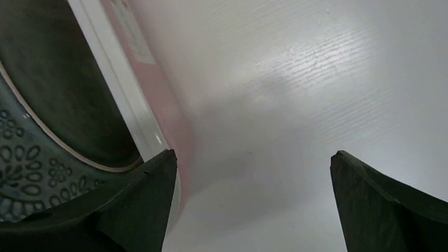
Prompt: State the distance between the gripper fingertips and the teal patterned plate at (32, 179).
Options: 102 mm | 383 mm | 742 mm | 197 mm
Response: 102 mm

